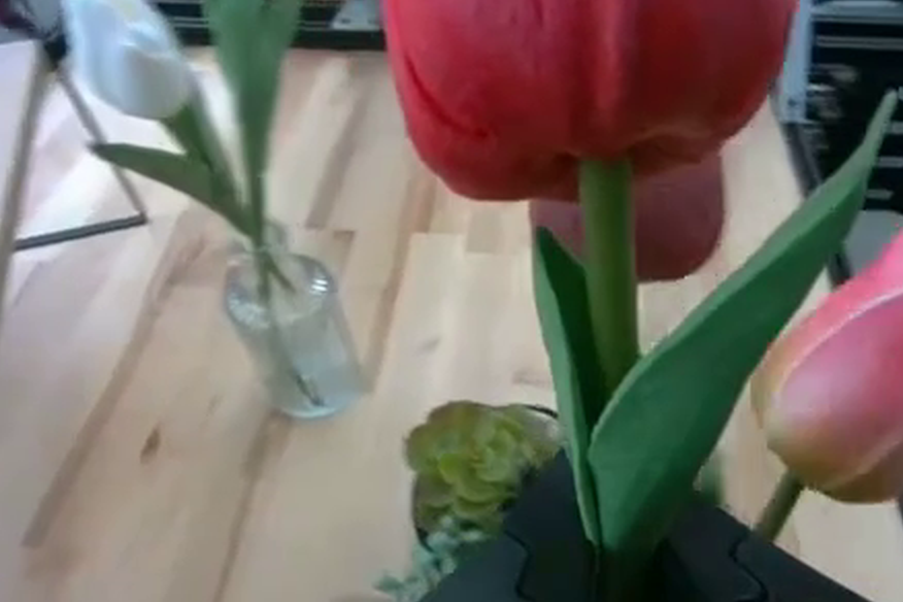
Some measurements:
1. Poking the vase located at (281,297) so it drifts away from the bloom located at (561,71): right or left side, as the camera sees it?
right
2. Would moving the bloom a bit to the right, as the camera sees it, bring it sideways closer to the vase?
no
